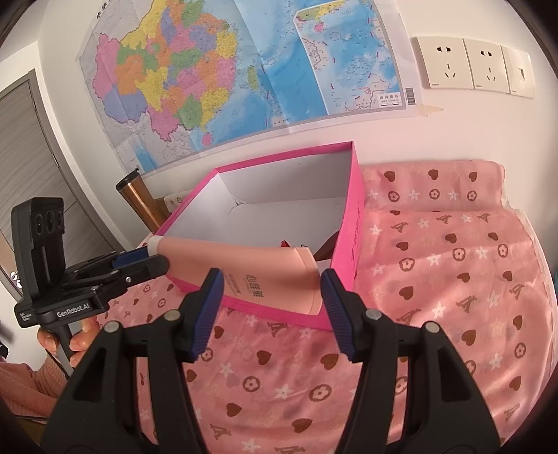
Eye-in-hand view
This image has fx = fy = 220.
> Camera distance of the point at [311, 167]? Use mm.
around 356 millimeters
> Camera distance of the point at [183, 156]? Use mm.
around 526 millimeters
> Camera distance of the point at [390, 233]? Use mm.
around 283 millimeters
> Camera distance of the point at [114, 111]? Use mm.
around 516 millimeters
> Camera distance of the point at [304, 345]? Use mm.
around 210 millimeters
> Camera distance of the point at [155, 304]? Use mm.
around 346 millimeters
